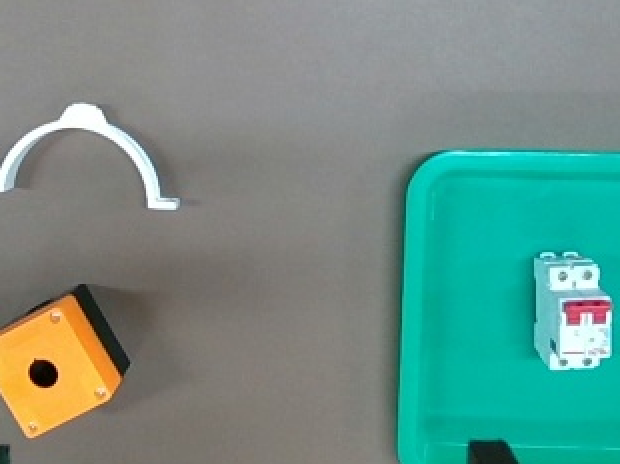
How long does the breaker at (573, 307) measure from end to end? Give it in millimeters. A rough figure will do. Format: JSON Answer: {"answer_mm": 82}
